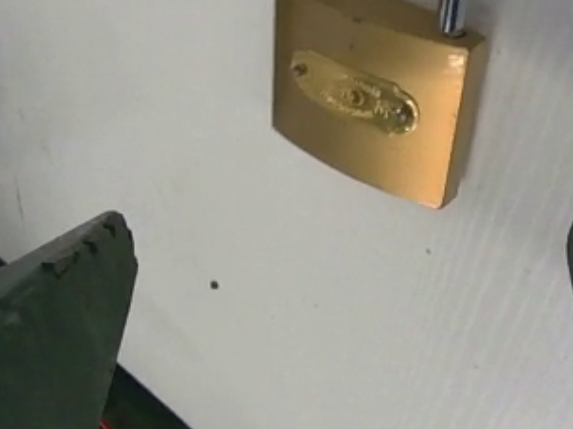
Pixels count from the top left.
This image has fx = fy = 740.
- Tell me how far into the scene the point at 460,172 sits, measured from the camera.
- roughly 18.3 centimetres
- Find the depth of the point at 210,363.
- roughly 32.8 centimetres
- Which is the closer of the two, the point at 348,278 or the point at 541,225?
- the point at 541,225
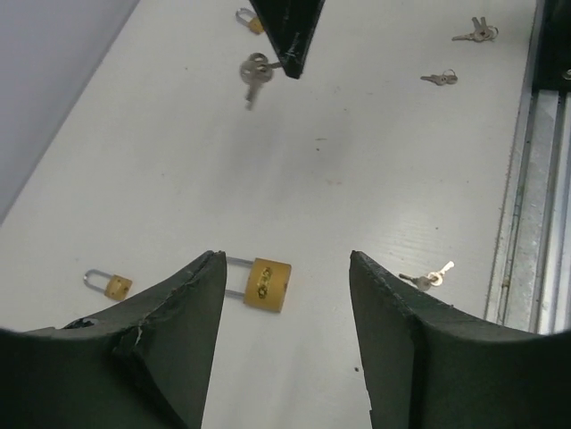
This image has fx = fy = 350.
- Tell me how far into the scene the point at 299,118 sits, measured from the camera.
- roughly 50.4 centimetres
- Find the depth of the point at 492,44.
- roughly 47.7 centimetres
- Which is the closer of the two, the point at 177,196 or the point at 205,54?
- the point at 177,196
